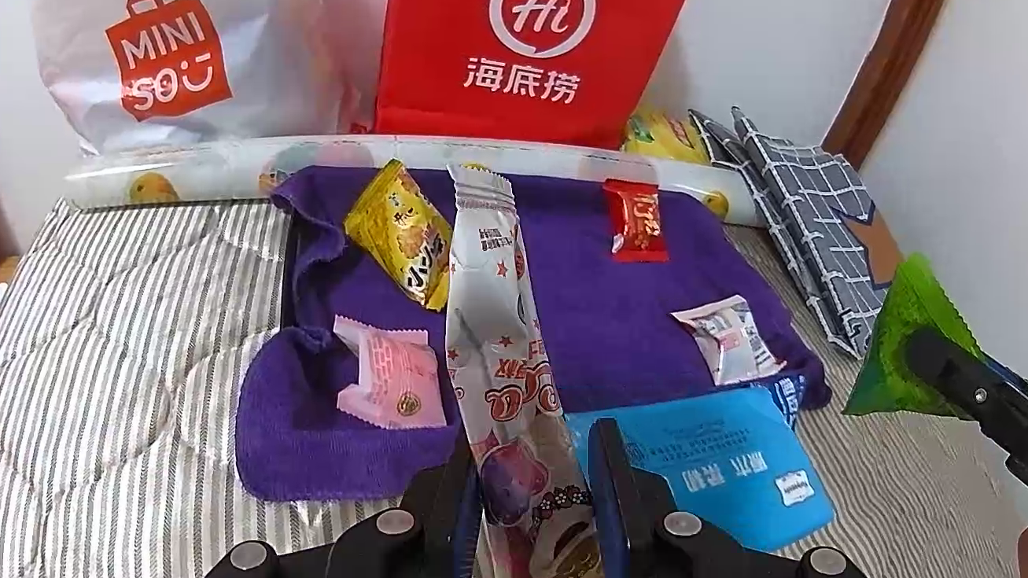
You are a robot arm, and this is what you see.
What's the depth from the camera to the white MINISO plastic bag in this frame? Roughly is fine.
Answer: 0.19 meters
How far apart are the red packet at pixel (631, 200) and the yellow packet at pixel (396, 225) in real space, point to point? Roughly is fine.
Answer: 0.20 meters
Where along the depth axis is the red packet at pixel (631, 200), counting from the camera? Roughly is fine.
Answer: 0.38 meters
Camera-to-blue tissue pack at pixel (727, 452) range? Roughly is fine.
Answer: 0.20 meters
